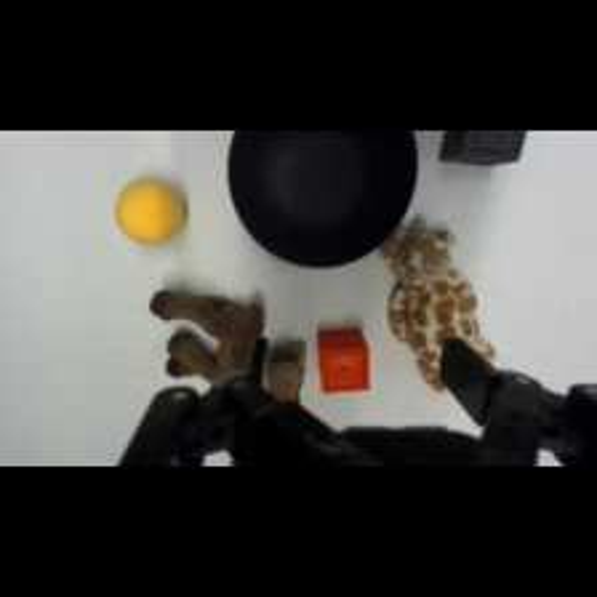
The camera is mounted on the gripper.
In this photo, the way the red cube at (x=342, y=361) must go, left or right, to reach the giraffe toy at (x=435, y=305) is right.
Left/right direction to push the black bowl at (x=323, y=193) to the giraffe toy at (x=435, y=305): right.
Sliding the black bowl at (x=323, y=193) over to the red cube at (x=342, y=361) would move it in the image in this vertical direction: down.
